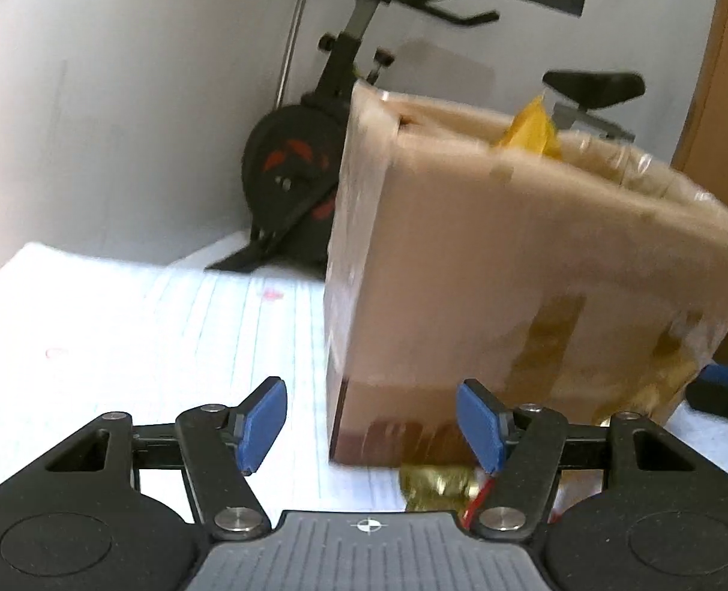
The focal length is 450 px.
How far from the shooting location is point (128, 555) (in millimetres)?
49

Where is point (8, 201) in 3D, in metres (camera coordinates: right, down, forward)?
(-0.757, -0.187, 0.701)

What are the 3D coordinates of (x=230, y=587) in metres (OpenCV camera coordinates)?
(-0.018, 0.038, 0.047)

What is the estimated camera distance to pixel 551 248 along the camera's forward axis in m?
0.195

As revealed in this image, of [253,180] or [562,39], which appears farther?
[253,180]

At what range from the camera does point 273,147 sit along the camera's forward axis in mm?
1222

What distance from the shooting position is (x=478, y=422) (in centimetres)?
10.9

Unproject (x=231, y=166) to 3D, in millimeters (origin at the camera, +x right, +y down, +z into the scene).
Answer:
(-426, -410, 1344)

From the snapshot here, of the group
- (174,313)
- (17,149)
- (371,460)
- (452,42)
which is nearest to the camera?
(371,460)

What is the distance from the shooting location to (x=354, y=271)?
0.755 feet

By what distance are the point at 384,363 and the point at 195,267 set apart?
48.07 inches

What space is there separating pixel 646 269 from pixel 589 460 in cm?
16.1

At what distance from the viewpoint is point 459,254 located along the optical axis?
0.198 m

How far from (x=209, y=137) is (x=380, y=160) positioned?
1.185 metres

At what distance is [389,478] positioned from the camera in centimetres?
29.6

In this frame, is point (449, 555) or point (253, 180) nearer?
point (449, 555)

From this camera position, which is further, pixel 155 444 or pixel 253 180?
pixel 253 180

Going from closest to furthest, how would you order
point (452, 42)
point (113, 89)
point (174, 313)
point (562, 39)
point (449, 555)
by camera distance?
point (449, 555), point (174, 313), point (113, 89), point (562, 39), point (452, 42)

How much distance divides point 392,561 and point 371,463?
0.259 m

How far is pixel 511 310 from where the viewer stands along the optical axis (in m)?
0.218

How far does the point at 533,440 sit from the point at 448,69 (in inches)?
51.80

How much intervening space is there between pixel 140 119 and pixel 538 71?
42.36 inches

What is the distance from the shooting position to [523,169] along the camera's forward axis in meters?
0.177
